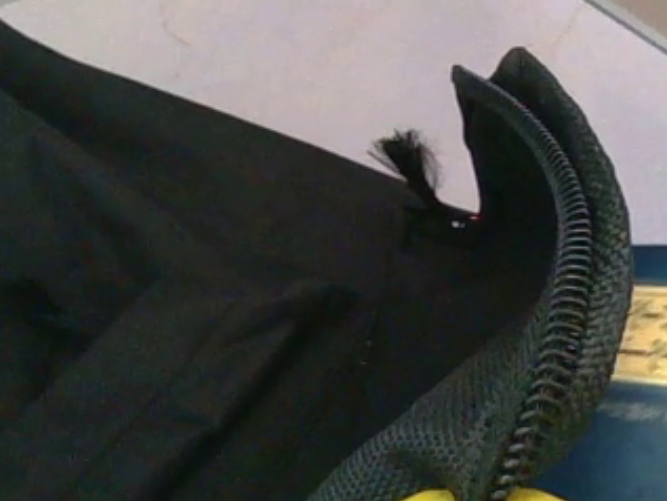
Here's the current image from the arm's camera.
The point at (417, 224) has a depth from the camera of 34 cm.
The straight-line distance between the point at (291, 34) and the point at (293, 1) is 3 cm.
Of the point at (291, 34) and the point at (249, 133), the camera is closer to the point at (249, 133).
